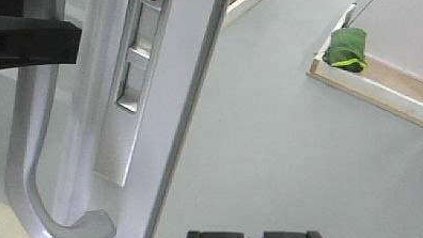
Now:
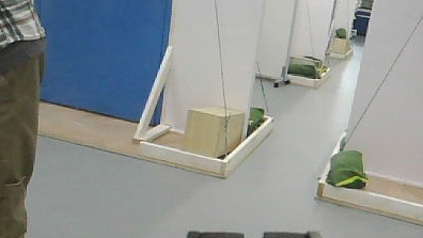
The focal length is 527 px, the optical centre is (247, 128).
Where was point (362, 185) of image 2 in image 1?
[359, 69]
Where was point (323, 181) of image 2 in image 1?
[319, 58]
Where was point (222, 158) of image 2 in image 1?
hidden
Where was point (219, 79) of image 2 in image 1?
out of view
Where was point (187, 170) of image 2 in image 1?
hidden
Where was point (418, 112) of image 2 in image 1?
out of view
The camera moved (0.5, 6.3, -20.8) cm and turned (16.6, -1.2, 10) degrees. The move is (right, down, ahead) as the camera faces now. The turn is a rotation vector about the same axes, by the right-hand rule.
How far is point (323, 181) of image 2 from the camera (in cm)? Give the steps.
Match in image 1: (319, 58)
Lens distortion: small
Corrected for the turn = (319, 58) rotated by (-16.6, 1.2, -10) degrees = (330, 198)
Disparity in y = 198 - 181 = 17 px
Pixels from centre = 198 - 128 = 70 px
Depth = (focal length · move down - pixels from centre · move ahead) / disparity = (527 · 6.3 - 70 · (-20.8)) / 17 = (3320.1 - (-1456)) / 17 = 4776.1 / 17 = 280.9 cm
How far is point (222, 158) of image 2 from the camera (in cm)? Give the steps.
Match in image 1: hidden, so can't triangulate
Depth by eye ≈ 306.8 cm
